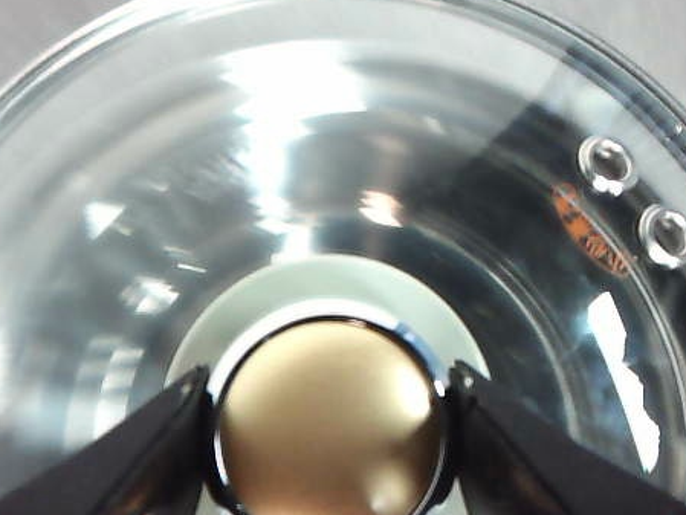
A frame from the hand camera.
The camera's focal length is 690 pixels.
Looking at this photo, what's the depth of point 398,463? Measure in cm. 14.8 centimeters.
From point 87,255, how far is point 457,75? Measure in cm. 13.7 centimeters.
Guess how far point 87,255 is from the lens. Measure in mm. 232 millimeters.
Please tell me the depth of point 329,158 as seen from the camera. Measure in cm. 24.2 centimeters.
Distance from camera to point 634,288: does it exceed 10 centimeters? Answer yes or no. Yes.
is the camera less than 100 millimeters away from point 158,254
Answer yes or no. No.
